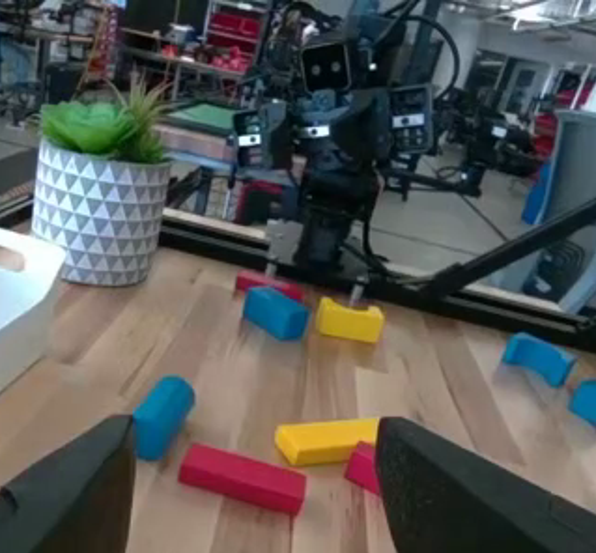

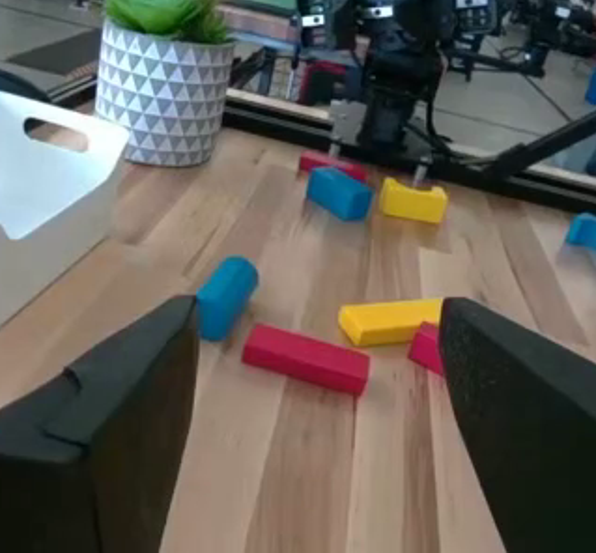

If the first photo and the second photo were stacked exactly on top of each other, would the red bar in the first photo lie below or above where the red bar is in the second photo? below
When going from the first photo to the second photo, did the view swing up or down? down
